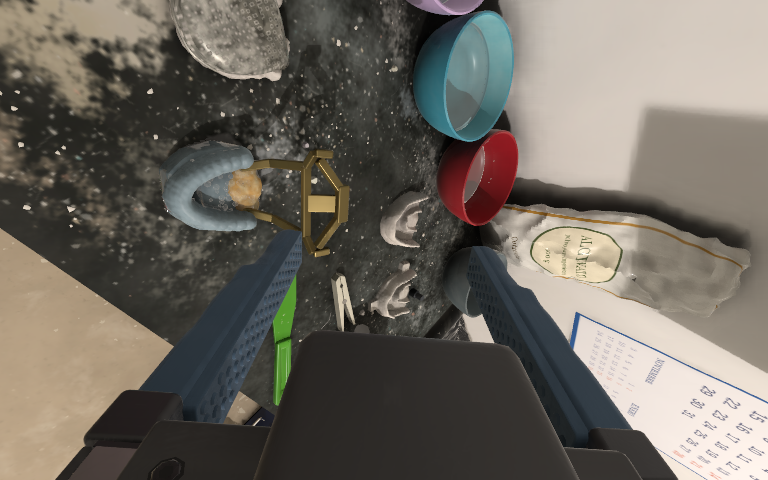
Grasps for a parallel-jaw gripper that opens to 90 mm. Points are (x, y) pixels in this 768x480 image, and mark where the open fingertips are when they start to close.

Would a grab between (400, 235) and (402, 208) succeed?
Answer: No

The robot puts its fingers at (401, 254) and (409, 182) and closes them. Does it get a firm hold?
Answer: Yes

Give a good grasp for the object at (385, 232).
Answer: [[400, 250], [402, 190]]

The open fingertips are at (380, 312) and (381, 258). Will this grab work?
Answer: No

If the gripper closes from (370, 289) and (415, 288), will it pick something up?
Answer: No

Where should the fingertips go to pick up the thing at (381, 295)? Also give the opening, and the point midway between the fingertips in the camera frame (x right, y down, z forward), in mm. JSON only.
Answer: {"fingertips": [[389, 320], [394, 267]], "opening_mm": 77, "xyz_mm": [10, 68, 427]}

